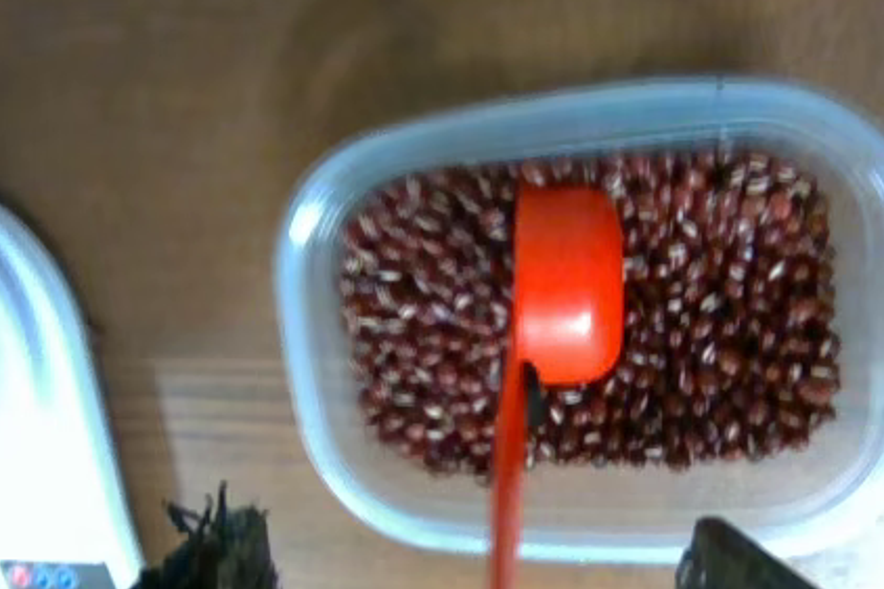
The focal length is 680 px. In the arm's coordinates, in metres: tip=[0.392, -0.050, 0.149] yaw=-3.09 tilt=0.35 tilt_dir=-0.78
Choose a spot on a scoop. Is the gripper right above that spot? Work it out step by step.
Scoop: at (566, 317)
Spot straight below the gripper: (567, 374)
Error right in the picture ≈ 0.001 m
Error up in the picture ≈ 0.017 m
Picture right, in the arm's axes = (cos(yaw), sin(yaw)) = (cos(-3.09), sin(-3.09)) = (-0.999, -0.052)
Picture up, in the arm's axes = (-sin(yaw), cos(yaw)) = (0.052, -0.999)
Move = error right × picture right + error up × picture up = 0.001 × (-0.999, -0.052) + 0.017 × (0.052, -0.999) = (0.000, -0.017) m
Goal = tip + move = (0.392, -0.050) + (0.000, -0.017) = (0.392, -0.067) m
Length of the move = √(0.000² + (-0.017)²) = 0.017 m
Lined up (within 0.02 m)? 0.017 < 0.02, so yes
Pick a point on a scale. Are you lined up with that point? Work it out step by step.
Scale: at (9, 552)
Spot straight below the gripper: (567, 374)
Error right in the picture ≈ -0.264 m
Error up in the picture ≈ -0.121 m
Picture right, in the arm's axes = (cos(yaw), sin(yaw)) = (cos(-3.09), sin(-3.09)) = (-0.999, -0.052)
Picture up, in the arm's axes = (-sin(yaw), cos(yaw)) = (0.052, -0.999)
Move = error right × picture right + error up × picture up = -0.264 × (-0.999, -0.052) + (-0.121) × (0.052, -0.999) = (0.257, 0.135) m
Goal = tip + move = (0.392, -0.050) + (0.257, 0.135) = (0.649, 0.085) m
Length of the move = √(0.257² + 0.135²) = 0.290 m
Lined up (within 0.02 m)? 0.290 ≥ 0.02, so no
